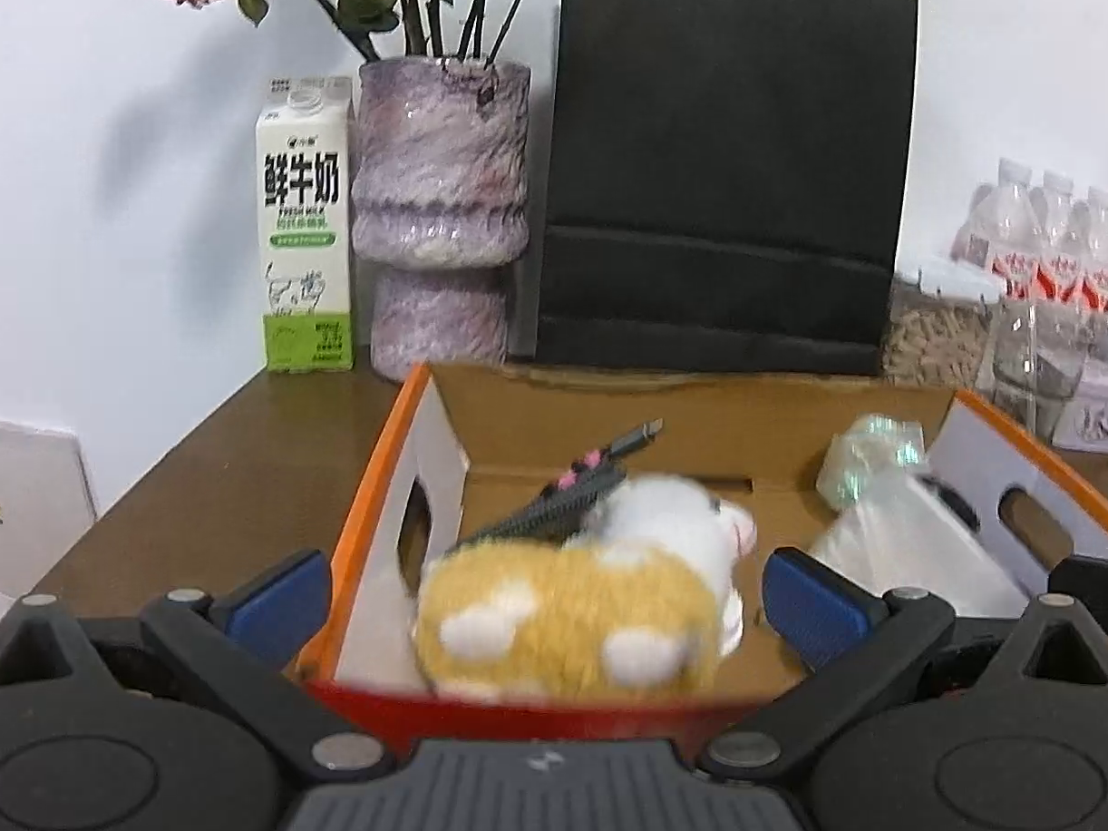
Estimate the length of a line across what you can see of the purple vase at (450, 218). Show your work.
Actual size ~ 12.7 cm
Opposite edges: (354, 217), (526, 220)
Size in pixels = sqrt((526 - 354)**2 + (220 - 217)**2) = 172 px
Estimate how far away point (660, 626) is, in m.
0.19
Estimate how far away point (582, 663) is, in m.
0.19
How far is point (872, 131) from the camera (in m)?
0.41
